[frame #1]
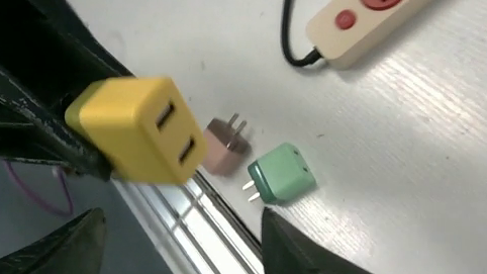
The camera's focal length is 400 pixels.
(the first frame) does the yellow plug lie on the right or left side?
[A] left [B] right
A
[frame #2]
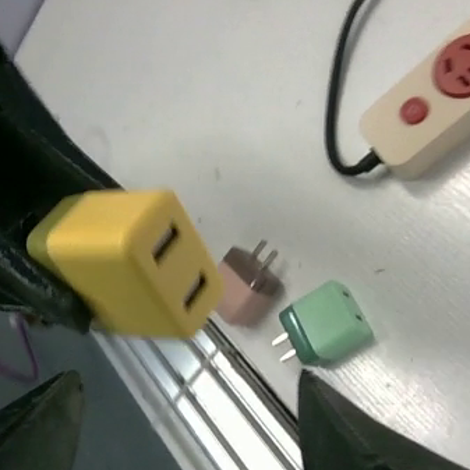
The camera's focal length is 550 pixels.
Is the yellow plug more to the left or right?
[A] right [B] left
B
